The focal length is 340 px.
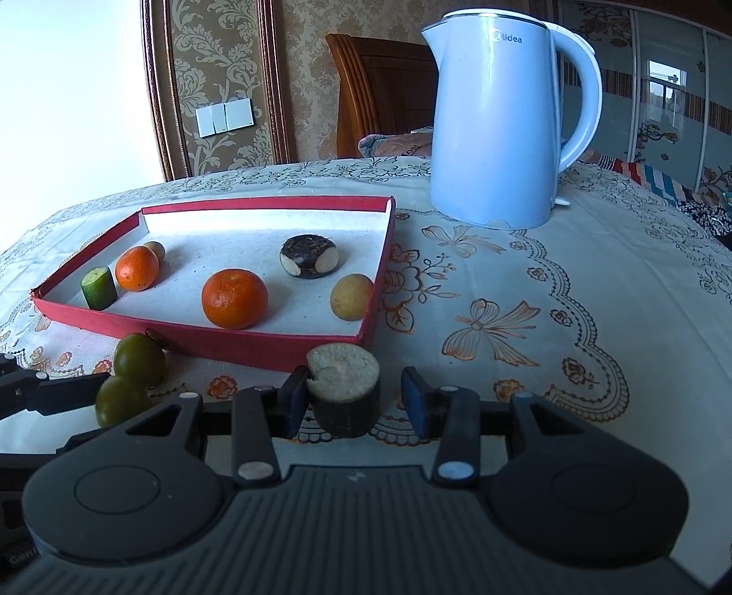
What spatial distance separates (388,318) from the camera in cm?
22.4

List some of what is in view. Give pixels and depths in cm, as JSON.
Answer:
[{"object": "pale blue kettle", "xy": [499, 124], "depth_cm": 28.4}, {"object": "embroidered tablecloth", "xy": [572, 284], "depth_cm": 23.6}]

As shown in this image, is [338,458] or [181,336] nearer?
[338,458]

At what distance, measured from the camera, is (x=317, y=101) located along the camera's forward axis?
1095 millimetres

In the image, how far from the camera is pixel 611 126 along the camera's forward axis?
2.29 metres

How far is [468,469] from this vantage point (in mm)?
56

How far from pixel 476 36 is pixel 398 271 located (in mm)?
244

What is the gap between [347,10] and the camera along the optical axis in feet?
3.22

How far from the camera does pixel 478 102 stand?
28.3 centimetres

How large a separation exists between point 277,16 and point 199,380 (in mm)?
1153

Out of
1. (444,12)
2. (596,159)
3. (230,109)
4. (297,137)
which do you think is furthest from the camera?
(596,159)

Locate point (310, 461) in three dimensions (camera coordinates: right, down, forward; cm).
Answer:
(-2.0, 7.8, 14.0)

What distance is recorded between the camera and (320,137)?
1164 millimetres

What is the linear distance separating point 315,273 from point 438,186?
0.637ft

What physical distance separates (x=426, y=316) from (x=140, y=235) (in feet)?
1.17

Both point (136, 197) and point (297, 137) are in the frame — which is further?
point (297, 137)

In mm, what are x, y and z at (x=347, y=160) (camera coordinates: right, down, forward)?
(-15, -232, 584)

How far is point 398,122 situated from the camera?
3.908 ft
